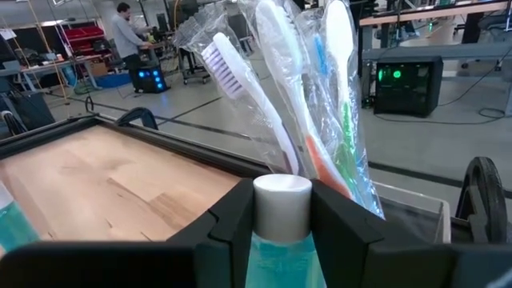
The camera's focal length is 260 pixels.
Which sideways direction, right or left, would bring the gripper nearer to the small blue bottle at (x=18, y=234) as the camera sees it? -> Left
Sideways bump of the small blue bottle at (x=18, y=234) with the gripper: leading edge is left or right, camera view? -> Left
If objects were handed over in order from the top of the image to the bottom, which of the white cap at (x=282, y=189) or the small blue bottle at (x=18, y=234) would be handed over last? -> The small blue bottle
Pulled directly away from the camera, would the white cap at (x=282, y=189) lead the way ahead of the small blue bottle at (x=18, y=234)? -> No
